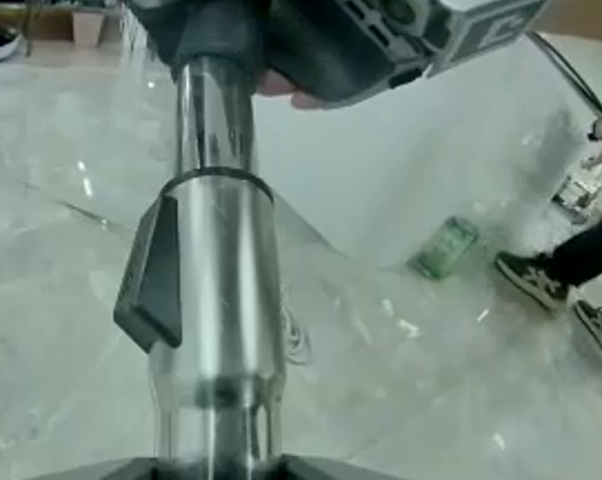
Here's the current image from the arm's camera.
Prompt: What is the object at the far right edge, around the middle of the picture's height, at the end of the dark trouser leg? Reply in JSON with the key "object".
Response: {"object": "shoe"}

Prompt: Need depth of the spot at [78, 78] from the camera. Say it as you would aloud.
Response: One hundred twenty-nine centimetres

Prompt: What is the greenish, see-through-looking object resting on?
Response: The pale floor.

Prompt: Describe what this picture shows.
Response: A shiny metal tube with a dark plastic part at its top stands over a pale, glossy floor, with a greenish object on the floor and a person's feet at the right.

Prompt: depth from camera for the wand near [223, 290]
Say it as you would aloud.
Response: Ten centimetres

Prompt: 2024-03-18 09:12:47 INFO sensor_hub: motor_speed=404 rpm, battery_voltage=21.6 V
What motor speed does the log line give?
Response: The log line gives a motor speed of 404 rpm.

